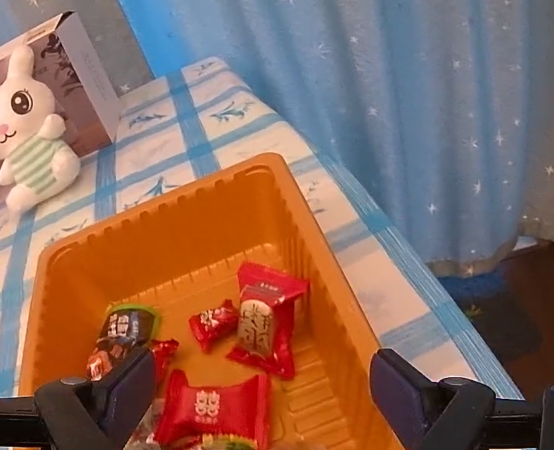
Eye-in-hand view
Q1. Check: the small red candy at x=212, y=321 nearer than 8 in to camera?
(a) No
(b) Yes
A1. (a)

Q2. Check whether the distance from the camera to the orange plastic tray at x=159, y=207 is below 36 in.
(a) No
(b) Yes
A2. (b)

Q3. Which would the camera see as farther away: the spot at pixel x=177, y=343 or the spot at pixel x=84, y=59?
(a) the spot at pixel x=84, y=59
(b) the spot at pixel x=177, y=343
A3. (a)

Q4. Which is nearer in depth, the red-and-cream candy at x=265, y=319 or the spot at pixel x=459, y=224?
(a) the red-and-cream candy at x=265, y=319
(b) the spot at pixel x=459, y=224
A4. (a)

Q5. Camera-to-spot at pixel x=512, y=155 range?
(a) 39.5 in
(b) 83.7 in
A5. (a)

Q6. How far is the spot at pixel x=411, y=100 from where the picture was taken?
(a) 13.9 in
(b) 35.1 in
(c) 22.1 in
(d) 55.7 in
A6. (b)

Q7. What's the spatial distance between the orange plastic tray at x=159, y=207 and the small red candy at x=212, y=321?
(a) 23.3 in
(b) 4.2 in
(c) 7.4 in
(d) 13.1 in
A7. (b)

